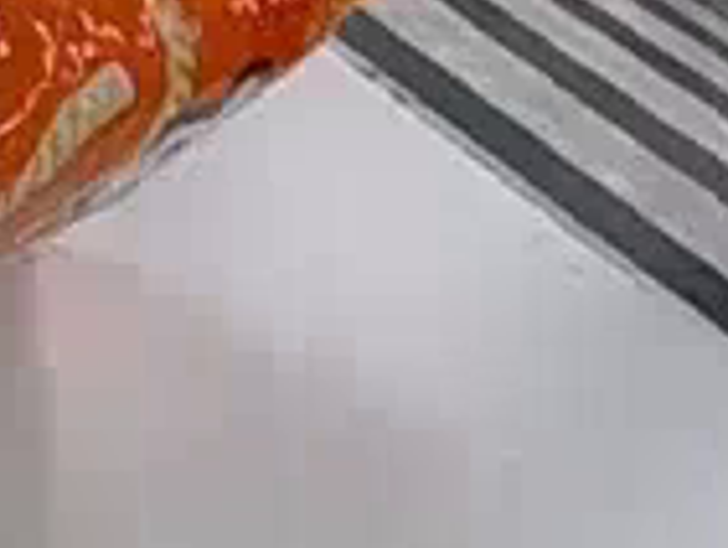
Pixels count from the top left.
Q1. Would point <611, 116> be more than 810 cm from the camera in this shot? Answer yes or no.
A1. no

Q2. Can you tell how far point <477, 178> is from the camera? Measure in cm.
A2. 61.2 cm

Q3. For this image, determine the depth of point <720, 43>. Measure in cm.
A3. 552.9 cm

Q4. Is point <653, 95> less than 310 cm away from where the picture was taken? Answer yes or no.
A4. no

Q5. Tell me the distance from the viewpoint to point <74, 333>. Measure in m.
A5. 0.347 m

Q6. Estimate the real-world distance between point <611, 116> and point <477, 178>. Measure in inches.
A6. 127.7 in

